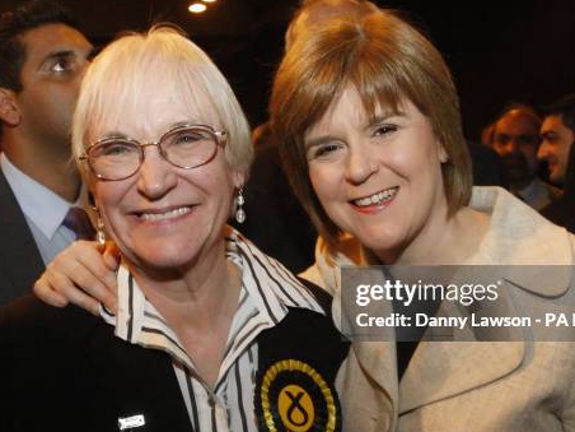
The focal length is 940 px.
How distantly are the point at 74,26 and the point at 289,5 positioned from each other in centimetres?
579

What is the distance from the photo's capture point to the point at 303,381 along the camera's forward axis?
2012 millimetres

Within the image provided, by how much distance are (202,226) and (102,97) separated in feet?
1.11

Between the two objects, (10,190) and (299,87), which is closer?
(299,87)

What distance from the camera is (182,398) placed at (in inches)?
75.7

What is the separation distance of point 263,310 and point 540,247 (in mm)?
610

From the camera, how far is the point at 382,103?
76.3 inches

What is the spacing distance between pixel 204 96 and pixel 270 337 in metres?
0.55

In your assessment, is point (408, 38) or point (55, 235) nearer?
point (408, 38)

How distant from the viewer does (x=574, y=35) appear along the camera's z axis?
708cm

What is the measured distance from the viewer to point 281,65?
2.13 m

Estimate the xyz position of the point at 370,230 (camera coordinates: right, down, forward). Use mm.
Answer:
(179, 30, 2029)

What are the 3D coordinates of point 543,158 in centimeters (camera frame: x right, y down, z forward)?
(149, -33, 551)

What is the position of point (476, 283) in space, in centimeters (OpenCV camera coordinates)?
(39, 14, 196)

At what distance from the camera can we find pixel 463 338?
6.42 ft

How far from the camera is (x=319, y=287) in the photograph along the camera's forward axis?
2.34 meters

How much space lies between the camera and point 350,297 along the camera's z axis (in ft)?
7.17

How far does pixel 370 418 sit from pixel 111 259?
2.18ft

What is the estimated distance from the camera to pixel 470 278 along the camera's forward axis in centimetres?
198

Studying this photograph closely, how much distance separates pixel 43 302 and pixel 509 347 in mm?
965

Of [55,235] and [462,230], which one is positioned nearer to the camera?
[462,230]

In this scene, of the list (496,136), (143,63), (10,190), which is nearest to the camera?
(143,63)

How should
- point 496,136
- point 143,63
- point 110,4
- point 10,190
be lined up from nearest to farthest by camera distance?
point 143,63 → point 10,190 → point 496,136 → point 110,4
